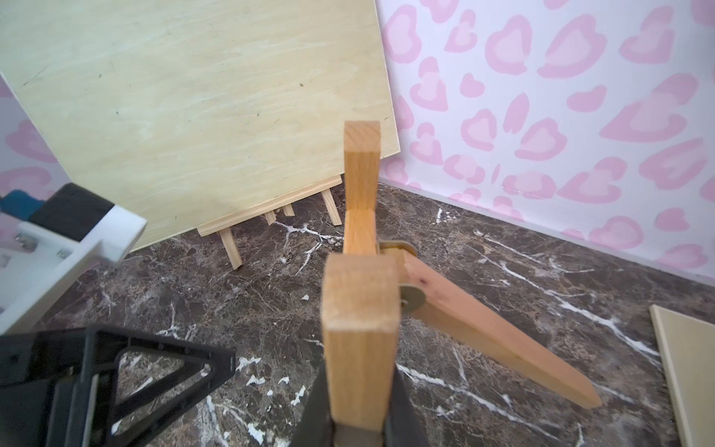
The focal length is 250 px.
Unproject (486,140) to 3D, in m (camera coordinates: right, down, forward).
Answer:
(0.221, -0.132, 0.419)

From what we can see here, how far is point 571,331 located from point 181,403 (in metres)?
0.40

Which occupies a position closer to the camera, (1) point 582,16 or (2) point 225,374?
(2) point 225,374

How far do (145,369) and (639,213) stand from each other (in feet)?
2.29

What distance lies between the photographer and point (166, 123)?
0.32m

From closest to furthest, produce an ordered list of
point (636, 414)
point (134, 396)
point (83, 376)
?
point (83, 376)
point (134, 396)
point (636, 414)

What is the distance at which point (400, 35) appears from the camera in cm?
40.3

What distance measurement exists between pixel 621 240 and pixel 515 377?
0.30 metres

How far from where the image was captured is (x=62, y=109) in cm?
27.8

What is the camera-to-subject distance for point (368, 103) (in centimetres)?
41.2

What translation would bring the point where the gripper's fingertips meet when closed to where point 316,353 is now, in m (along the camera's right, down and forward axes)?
(-0.048, 0.098, 0.214)

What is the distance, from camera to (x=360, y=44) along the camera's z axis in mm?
384

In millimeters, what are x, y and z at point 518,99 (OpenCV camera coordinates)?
(240, -170, 365)

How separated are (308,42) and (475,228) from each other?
378 mm

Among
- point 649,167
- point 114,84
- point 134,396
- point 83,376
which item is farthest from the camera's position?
point 649,167

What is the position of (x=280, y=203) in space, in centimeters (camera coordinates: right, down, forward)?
(-11.3, -3.0, 38.4)

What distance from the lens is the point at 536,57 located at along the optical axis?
33.0cm

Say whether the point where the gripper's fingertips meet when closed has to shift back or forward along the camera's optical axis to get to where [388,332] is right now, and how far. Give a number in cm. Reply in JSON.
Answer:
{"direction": "back", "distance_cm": 4.9}

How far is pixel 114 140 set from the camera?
0.30m

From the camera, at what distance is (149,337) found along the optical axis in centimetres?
13.1

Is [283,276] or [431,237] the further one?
[431,237]

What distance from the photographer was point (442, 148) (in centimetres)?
46.9

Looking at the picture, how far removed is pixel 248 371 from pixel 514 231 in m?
0.44

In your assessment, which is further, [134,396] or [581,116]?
[581,116]

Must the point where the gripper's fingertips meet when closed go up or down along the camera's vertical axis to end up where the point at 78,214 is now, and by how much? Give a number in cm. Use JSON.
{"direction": "up", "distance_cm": 5.6}

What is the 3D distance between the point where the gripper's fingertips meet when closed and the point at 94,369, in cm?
11.9

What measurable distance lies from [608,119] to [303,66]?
41.4 cm
